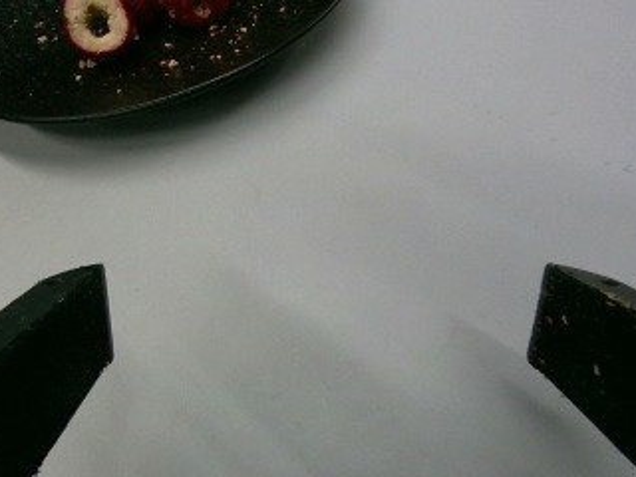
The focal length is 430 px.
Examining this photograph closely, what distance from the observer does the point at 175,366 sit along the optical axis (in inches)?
4.68

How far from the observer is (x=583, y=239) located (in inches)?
5.18

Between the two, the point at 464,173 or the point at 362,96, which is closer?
the point at 464,173

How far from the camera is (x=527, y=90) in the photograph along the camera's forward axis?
167mm

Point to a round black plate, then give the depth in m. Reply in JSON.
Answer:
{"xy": [8, 68], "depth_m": 0.185}

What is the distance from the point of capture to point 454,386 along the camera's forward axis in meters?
0.11

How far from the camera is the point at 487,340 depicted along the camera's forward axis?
117 millimetres

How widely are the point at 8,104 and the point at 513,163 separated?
0.19m

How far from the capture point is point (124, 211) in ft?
0.50

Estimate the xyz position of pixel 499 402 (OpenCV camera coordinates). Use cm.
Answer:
(4.4, 4.0, 10.8)

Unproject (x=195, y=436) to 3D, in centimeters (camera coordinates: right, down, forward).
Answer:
(-3.2, 5.1, 10.8)

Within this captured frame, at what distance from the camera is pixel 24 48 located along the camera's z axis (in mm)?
198

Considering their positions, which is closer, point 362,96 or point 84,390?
point 84,390

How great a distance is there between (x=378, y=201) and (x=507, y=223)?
39mm

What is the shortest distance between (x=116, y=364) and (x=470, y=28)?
0.19m

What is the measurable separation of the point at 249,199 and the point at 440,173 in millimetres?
65

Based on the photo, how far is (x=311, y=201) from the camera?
147 mm

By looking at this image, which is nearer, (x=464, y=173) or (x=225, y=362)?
(x=225, y=362)
